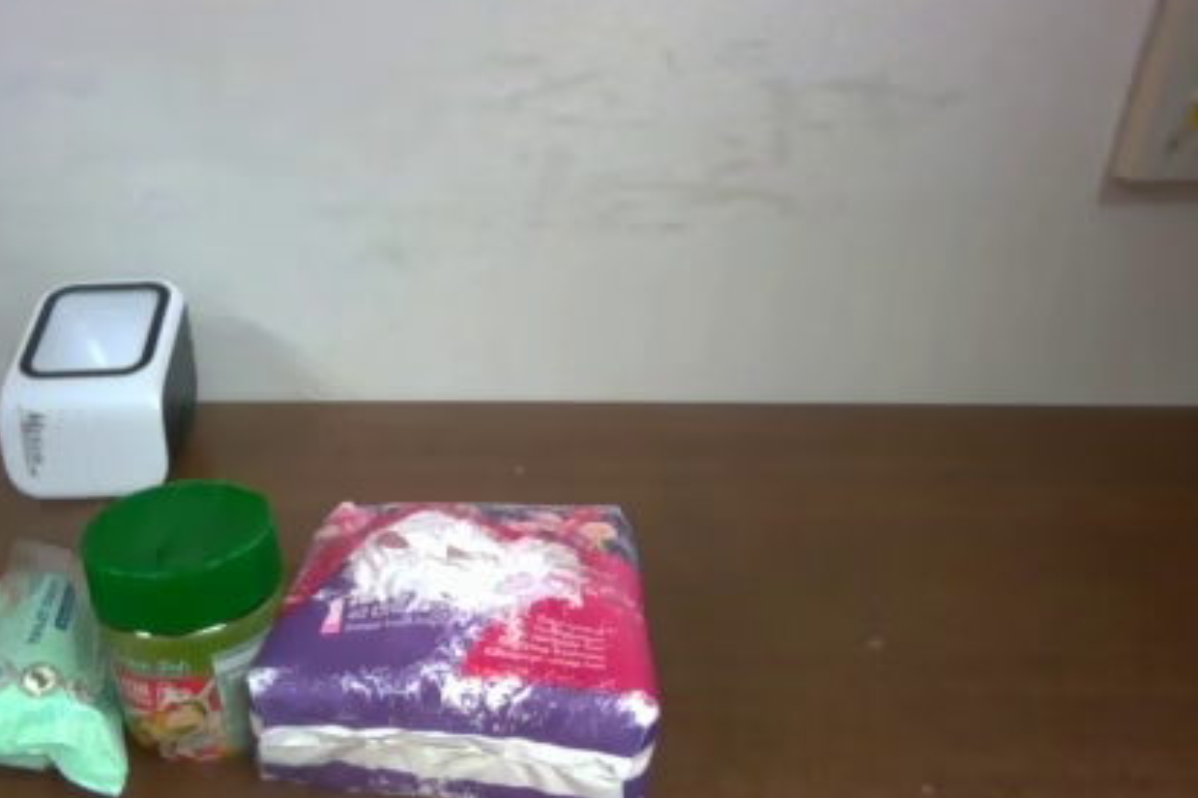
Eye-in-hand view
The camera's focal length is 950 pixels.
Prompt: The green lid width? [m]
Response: 0.060

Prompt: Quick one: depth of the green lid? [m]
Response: 0.309

